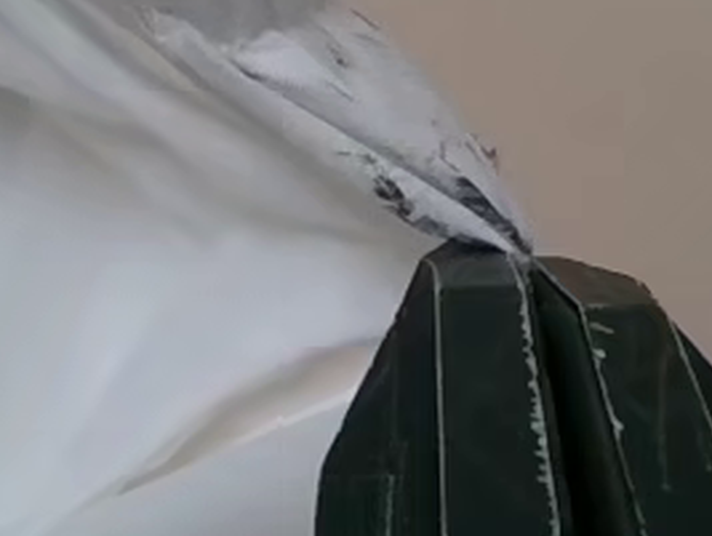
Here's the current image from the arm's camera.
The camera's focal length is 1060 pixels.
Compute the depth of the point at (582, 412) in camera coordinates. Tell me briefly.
Measured from the camera, the point at (582, 412) is 69 mm away.
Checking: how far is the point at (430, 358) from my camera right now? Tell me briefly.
From the lens, the point at (430, 358) is about 70 mm away.
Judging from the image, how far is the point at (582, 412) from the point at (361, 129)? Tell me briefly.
The real-world distance between the point at (582, 412) and the point at (361, 129) is approximately 48 mm.
